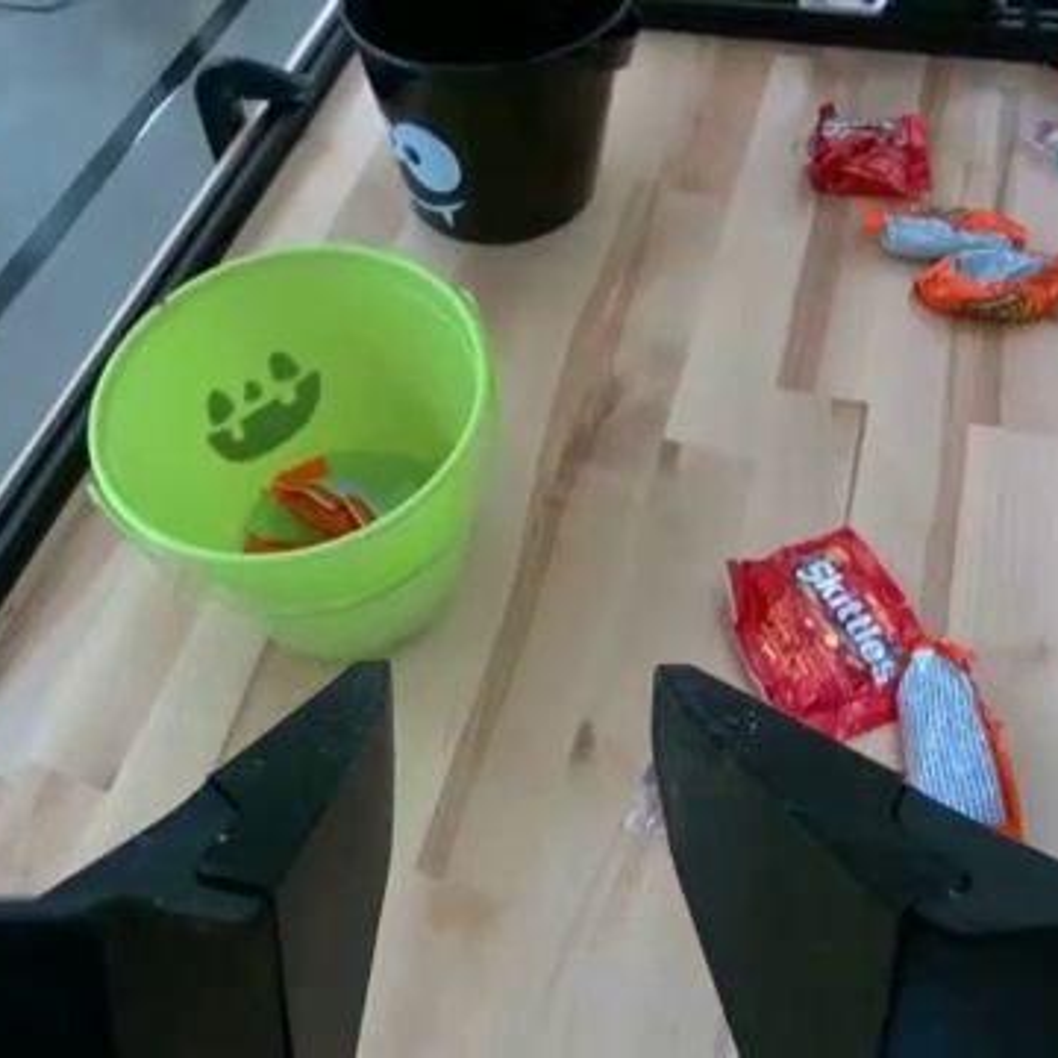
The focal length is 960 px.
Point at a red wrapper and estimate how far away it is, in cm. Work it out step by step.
Position in the image: (827, 621)
Edges: (802, 546), (858, 732)
Size in pixels = sqrt((858 - 802)^2 + (732 - 546)^2) = 194 px
Physical size: about 8.1 cm
Depth = focal length * physical size / size in pixels = 960 * 8.1 / 194 = 40.1 cm
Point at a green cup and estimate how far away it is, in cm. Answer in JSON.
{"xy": [310, 354], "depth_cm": 41.9}
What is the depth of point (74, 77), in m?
2.203
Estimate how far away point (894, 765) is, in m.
0.360
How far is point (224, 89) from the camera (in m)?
0.601
